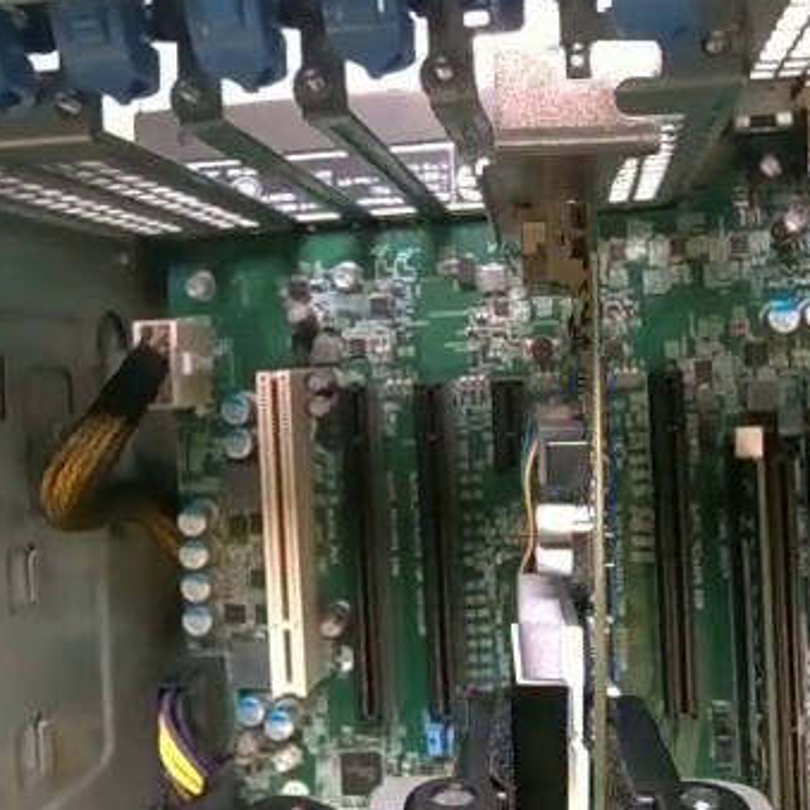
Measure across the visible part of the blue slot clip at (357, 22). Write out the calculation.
Real size ≈ 1.2 cm
Opposite edges: (325, 28), (409, 14)
Apparent size = √((409 - 325)² + (28 - 14)²) = 85 px
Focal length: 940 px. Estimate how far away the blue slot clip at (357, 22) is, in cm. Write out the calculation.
Depth = focal length · real size / apparent size = 940 · 1.2 / 85 = 13.3 cm
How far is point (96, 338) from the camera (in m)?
0.24
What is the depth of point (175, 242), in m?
0.26
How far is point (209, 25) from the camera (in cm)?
13.3
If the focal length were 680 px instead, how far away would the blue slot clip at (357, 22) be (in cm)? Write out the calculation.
Depth = focal length · real size / apparent size = 680 · 1.2 / 85 = 9.6 cm
